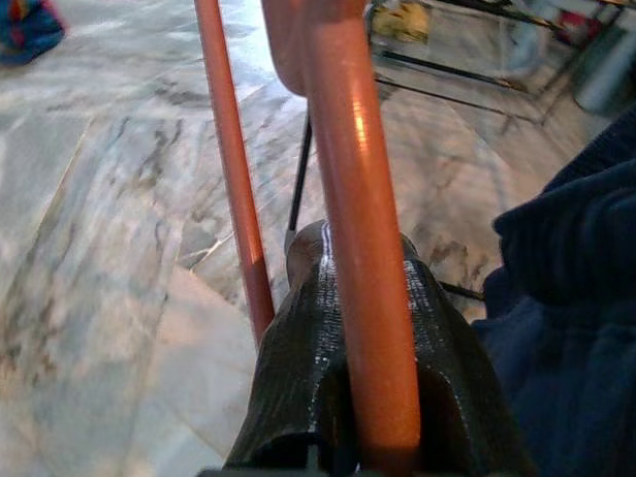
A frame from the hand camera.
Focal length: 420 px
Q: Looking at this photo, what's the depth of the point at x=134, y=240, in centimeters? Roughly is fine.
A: The camera is 89 centimeters from the point at x=134, y=240.
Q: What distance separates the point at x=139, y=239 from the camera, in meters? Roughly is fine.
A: The camera is 0.90 meters from the point at x=139, y=239.
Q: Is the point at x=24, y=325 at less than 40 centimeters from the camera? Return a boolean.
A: False
